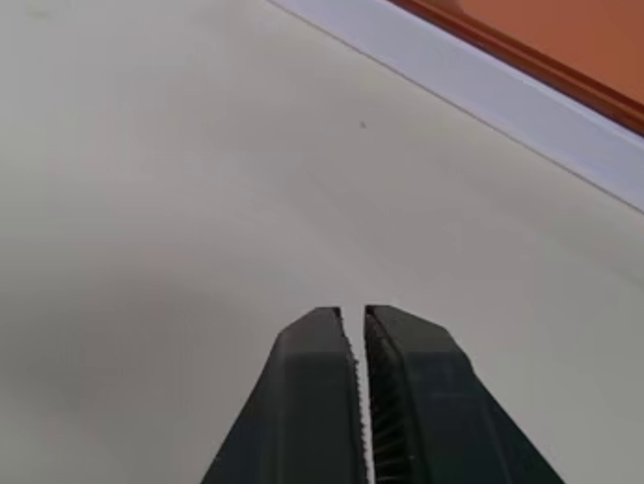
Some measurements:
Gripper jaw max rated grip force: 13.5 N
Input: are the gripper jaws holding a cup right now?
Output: No, there's no cup between the jaws.
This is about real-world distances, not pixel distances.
Input: How far is it from pixel (609, 51) over to pixel (466, 149)?
Output: 4.4 centimeters
Input: Is pixel (406, 218) less than 47 centimeters from the camera? Yes or no?
Output: yes
Input: Taking depth into account, what's the distance between pixel (522, 174) and the point at (564, 131)?
Output: 1.6 centimeters
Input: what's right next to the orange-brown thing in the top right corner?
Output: A pale whitish strip runs along its edge.
Input: Could you estimate how far the point at (564, 131) is from the camera?
Output: 20.0 centimeters
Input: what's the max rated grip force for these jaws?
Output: The jaws' max rated grip force is 13.5 N.
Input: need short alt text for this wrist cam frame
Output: Dark gripper jaws over a mostly bare pale surface, with an orange-brown object edged by a whitish strip in the top right corner.
